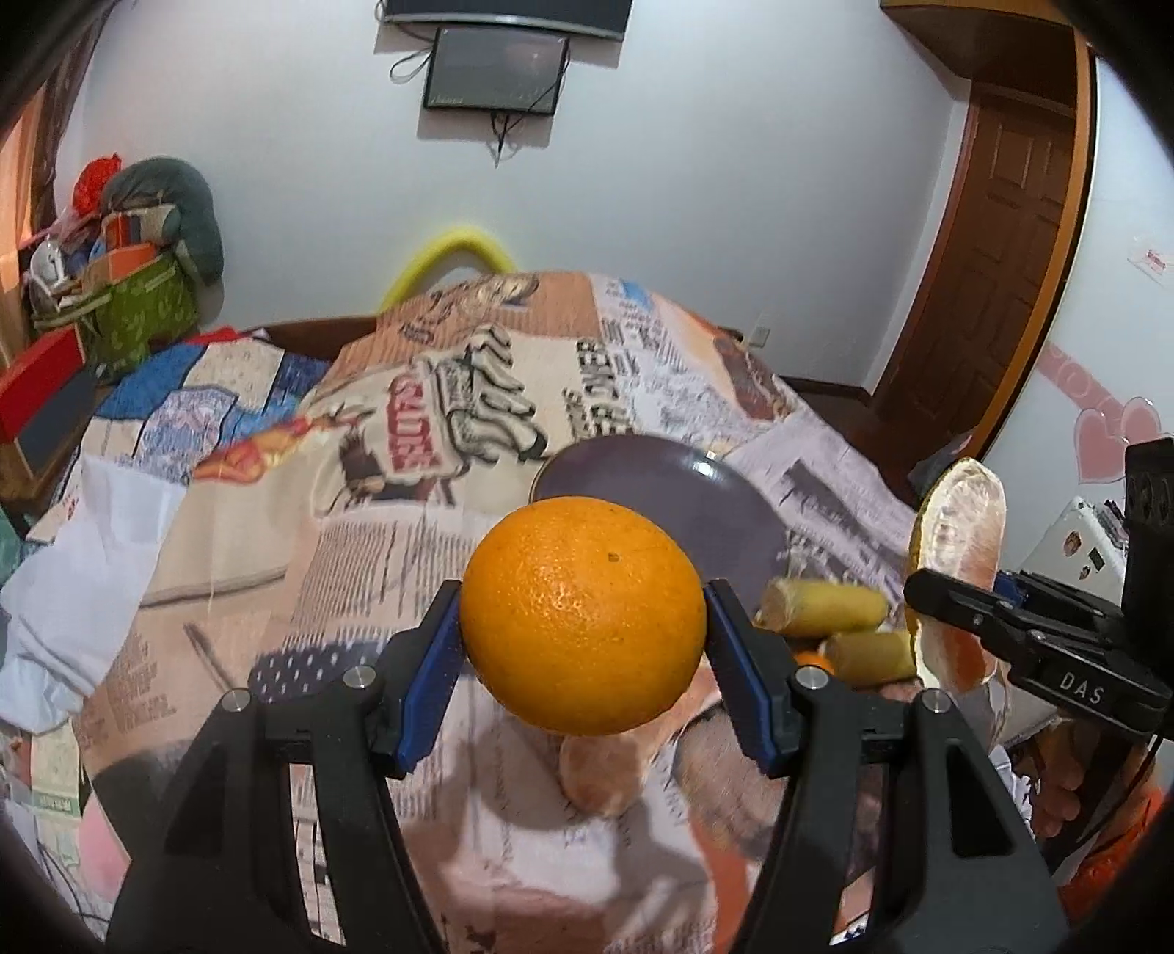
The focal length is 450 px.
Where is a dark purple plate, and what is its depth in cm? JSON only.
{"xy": [715, 514], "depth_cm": 34.5}
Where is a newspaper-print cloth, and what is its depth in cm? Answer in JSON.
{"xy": [315, 538], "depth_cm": 27.1}
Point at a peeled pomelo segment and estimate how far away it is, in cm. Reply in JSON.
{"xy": [960, 521], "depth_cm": 15.4}
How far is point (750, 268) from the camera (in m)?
1.60
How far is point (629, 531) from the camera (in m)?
0.10
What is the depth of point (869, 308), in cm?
184.3
